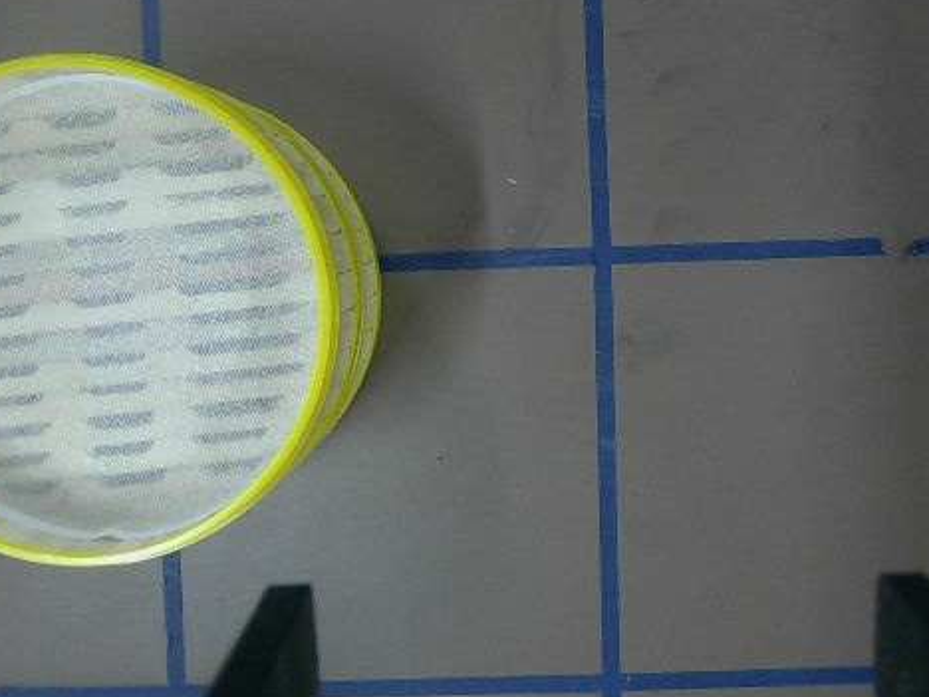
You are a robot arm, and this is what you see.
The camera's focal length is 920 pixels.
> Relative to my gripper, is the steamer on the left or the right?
Aligning the TCP with the steamer requires a shift to the left.
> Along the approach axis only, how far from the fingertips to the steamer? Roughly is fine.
The fingertips would come level with the steamer after a forward move of 26 centimeters.
